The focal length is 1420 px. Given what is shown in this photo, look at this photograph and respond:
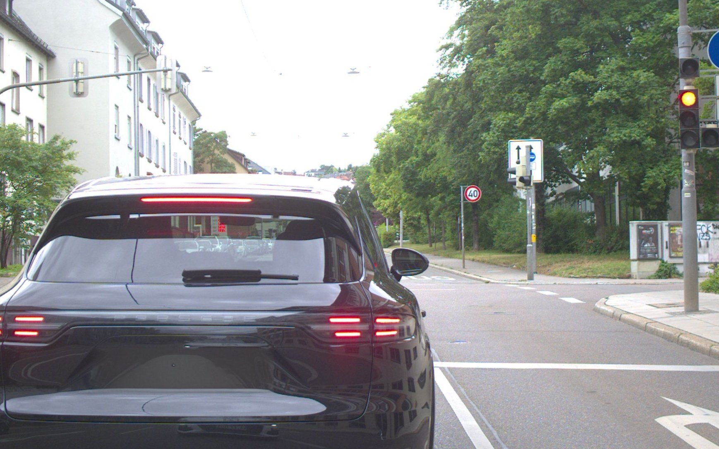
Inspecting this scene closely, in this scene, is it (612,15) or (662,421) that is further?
(612,15)

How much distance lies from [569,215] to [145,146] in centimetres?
2484

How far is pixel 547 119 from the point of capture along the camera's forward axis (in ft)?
140

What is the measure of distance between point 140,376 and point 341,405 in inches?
29.7

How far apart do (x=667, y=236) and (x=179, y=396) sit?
3244 cm

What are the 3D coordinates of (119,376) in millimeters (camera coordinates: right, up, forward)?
(-844, -534, 4991)

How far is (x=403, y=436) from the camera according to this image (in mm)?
5390

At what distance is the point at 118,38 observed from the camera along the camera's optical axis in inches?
2700

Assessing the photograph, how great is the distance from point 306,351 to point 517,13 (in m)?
46.3

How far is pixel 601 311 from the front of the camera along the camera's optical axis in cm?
2208

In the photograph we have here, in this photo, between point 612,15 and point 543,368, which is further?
point 612,15

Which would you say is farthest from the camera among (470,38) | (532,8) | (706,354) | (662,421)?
(470,38)

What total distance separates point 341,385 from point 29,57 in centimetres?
5870

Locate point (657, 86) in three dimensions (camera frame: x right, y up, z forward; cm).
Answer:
(844, 388, 4010)

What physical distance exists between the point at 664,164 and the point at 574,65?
429cm

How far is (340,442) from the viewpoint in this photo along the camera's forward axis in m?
5.33

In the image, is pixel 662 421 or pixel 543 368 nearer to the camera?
pixel 662 421

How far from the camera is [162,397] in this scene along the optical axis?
208 inches

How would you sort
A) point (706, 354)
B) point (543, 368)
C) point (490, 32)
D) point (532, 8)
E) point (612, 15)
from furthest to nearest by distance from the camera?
point (490, 32)
point (532, 8)
point (612, 15)
point (706, 354)
point (543, 368)

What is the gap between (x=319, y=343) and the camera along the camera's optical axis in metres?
5.41

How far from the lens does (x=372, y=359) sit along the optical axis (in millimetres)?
5362

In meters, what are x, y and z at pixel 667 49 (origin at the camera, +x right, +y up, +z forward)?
(9.10, 5.12, 41.86)

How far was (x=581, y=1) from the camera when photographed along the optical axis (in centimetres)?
4246
